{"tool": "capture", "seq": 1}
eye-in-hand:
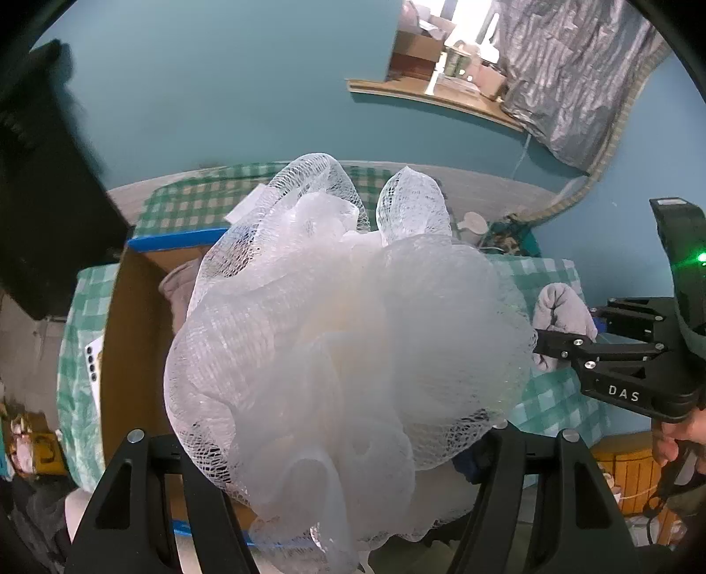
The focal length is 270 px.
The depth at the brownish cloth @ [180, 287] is 0.278 metres.
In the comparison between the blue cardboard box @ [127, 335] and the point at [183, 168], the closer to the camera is the blue cardboard box @ [127, 335].
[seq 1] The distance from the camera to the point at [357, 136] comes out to 0.783 metres.
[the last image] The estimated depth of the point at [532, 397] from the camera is 0.331 metres.
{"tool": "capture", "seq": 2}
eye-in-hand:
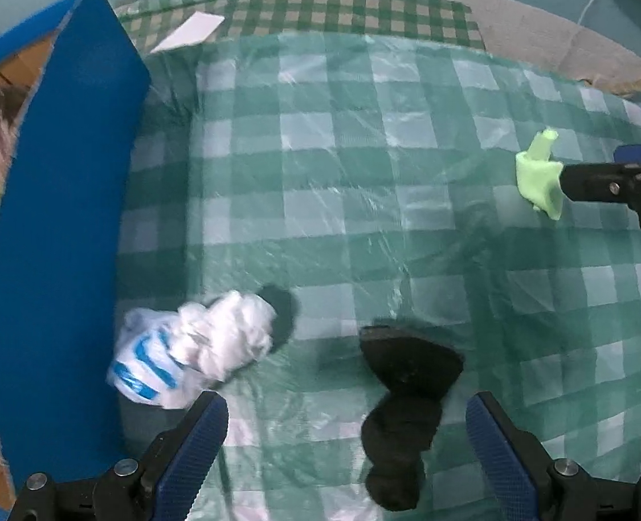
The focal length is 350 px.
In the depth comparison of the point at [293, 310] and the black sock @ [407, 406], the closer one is the black sock @ [407, 406].
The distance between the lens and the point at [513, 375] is 0.190 metres.
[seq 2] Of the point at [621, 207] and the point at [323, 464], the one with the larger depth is the point at [621, 207].
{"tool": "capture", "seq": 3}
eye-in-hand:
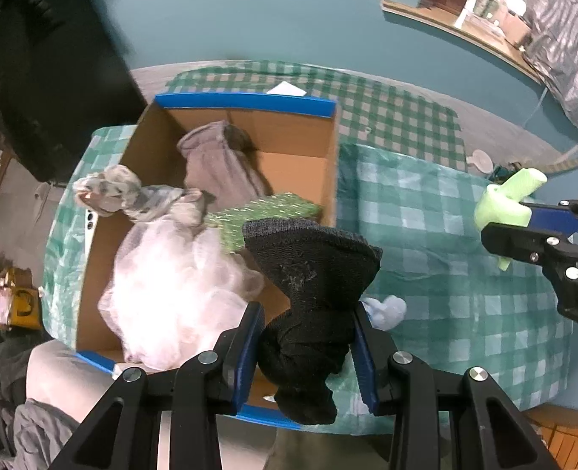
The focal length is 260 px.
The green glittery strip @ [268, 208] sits 0.270 metres from the camera.
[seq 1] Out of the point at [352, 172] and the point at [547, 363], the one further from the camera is the point at [352, 172].
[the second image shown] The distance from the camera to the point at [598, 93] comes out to 0.242 metres.
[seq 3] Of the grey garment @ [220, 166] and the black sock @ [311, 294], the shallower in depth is the black sock.
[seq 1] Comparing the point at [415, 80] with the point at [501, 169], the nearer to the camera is the point at [415, 80].
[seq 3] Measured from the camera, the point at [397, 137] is 0.777 metres away.
